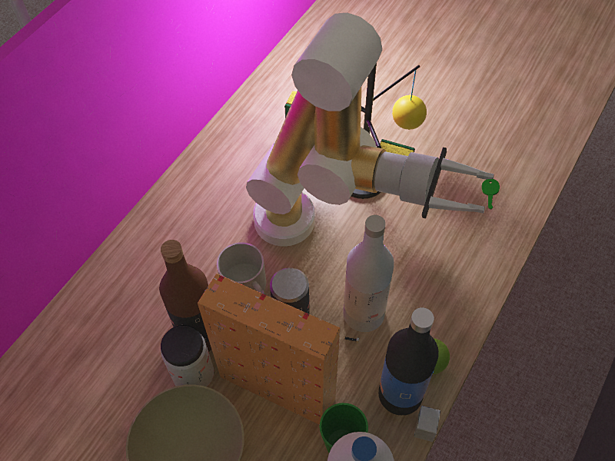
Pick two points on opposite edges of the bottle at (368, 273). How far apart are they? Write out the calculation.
Physical span ~ 7.3 cm
Edge pixels: (346, 271), (391, 275)
Span in pixels = sqrt((391 - 346)**2 + (275 - 271)**2) = 45 px
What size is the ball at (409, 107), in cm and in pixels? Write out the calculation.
Physical span ~ 6.4 cm
Edge pixels: (409, 95), (409, 129)
Span in pixels = 129 - 95 = 34 px
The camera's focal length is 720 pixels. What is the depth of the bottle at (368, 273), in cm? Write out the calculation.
Distance = focal length * physical span / span in pixels = 720 * 7.3 / 45 = 116.8 cm
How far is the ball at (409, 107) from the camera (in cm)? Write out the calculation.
Distance = focal length * physical span / span in pixels = 720 * 6.4 / 34 = 135.5 cm
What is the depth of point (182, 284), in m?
1.09
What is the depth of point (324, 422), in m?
1.12
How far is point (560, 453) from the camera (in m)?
1.82
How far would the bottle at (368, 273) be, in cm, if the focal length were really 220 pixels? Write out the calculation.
Distance = focal length * physical span / span in pixels = 220 * 7.3 / 45 = 35.7 cm
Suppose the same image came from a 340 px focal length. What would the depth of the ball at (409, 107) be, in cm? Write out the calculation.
Distance = focal length * physical span / span in pixels = 340 * 6.4 / 34 = 64.0 cm
